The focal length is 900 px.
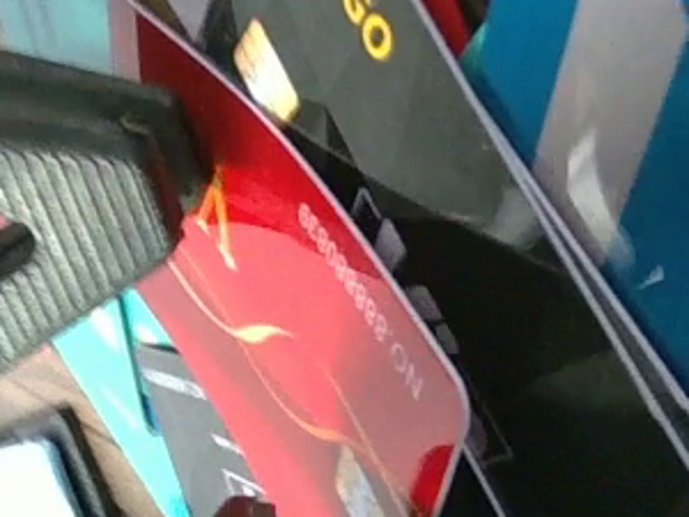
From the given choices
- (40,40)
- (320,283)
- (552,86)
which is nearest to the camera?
(552,86)

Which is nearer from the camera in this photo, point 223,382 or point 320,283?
point 320,283

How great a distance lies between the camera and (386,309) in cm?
8.6

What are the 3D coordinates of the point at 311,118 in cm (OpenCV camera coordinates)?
(-0.3, -1.4, 9.1)

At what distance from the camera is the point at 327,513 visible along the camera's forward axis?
110mm

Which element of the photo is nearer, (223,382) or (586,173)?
(586,173)

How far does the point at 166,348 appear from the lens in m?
0.152

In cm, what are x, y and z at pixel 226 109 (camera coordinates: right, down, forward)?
(-1.4, -1.7, 10.3)

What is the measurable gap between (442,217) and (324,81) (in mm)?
18

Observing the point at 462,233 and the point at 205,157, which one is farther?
the point at 205,157

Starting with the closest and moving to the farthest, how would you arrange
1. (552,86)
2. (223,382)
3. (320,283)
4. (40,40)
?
(552,86) → (320,283) → (223,382) → (40,40)

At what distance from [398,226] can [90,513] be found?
183mm

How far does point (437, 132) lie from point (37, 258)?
5.1cm

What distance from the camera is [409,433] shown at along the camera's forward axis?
0.088m

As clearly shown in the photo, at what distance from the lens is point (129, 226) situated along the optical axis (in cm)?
10.1

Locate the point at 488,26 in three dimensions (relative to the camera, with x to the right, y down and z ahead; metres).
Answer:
(0.012, -0.019, 0.072)

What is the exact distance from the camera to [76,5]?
0.446 ft

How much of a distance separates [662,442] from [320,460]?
4.8 centimetres

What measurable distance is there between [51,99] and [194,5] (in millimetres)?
21

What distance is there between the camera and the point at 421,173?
0.263ft

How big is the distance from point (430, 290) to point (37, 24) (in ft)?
0.330

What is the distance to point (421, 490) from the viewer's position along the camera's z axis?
0.290ft

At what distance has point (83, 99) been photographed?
0.353 feet
